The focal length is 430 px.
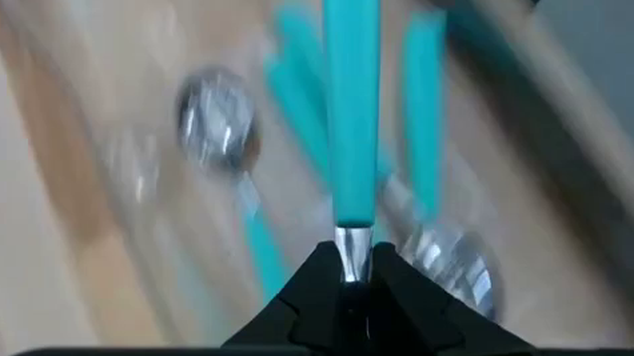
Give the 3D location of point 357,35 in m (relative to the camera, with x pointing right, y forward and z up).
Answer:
(0.010, 0.105, 0.034)

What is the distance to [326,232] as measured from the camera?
0.692ft

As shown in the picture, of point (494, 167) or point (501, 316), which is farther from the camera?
point (494, 167)

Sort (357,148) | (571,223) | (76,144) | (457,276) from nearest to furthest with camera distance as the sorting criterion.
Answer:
(357,148), (457,276), (571,223), (76,144)

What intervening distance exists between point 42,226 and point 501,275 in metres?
0.235

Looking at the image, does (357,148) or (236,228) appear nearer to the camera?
(357,148)

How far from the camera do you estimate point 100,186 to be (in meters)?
0.230

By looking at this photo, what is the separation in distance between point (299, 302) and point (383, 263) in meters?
0.026

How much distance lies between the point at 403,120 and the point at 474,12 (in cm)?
7.0

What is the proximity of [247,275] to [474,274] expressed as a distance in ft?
0.346

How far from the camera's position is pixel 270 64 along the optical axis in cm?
24.2

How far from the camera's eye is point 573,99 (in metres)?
0.212

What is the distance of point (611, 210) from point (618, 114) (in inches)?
1.99

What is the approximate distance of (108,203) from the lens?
0.227 metres

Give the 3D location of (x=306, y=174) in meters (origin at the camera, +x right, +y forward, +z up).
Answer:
(-0.006, 0.221, 0.002)

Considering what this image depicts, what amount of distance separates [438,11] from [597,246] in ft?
0.476

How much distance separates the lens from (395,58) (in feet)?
0.786

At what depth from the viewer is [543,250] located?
0.206 metres

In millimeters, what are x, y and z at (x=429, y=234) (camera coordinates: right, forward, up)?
(51, 196, -25)

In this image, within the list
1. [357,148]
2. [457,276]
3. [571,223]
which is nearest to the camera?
[357,148]

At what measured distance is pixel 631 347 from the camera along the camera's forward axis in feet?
0.627

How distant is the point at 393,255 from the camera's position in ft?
0.320

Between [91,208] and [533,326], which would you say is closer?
[533,326]
